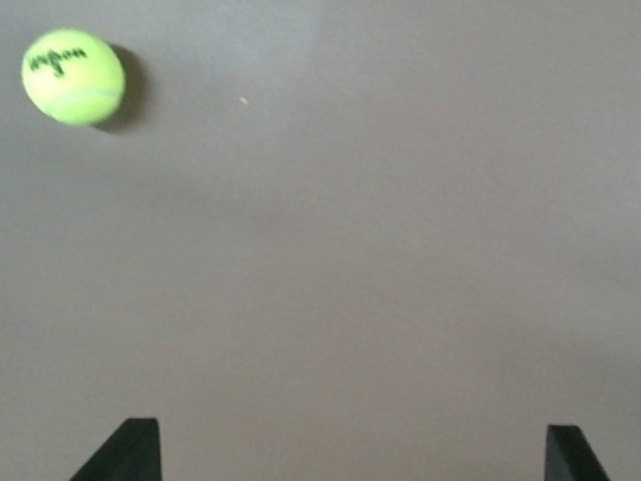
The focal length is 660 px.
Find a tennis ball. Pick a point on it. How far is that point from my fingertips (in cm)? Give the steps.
Where the fingertips would meet: pixel (353, 460), depth ≈ 16.4 cm
Tennis ball: pixel (73, 71), depth ≈ 46.1 cm
Forward = object depth − fingertip depth = 46.1 − 16.4 = 29.7 cm
Right of the fingertips ≈ -21.8 cm
Down from the fingertips ≈ -16.3 cm
Straight-line distance = √(forward² + right² + down²) = √(29.7² + (-21.8)² + (-16.3)²) = 40.3 cm
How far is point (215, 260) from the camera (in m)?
0.53
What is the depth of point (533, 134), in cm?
49.0
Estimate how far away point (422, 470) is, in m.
0.53
